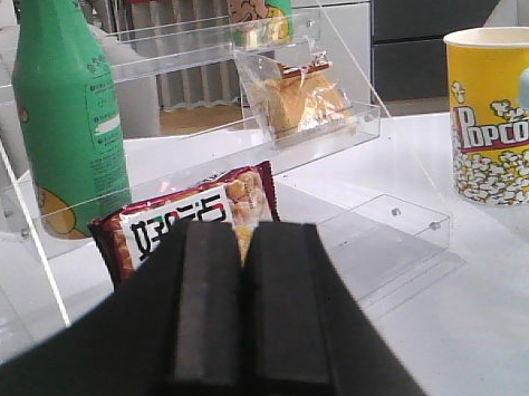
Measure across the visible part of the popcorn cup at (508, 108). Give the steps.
True size ≈ 19.8 cm
Edges: (508, 27), (508, 204)
Apparent size = 204 − 27 = 177 px
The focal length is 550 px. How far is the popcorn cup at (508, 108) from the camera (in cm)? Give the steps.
Depth = focal length × true size / apparent size = 550 × 19.8 / 177 = 61.5 cm
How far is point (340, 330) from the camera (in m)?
0.080
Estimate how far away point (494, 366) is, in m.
0.372
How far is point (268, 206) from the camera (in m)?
0.413
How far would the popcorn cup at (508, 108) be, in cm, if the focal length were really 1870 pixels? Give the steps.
Depth = focal length × true size / apparent size = 1870 × 19.8 / 177 = 209.2 cm
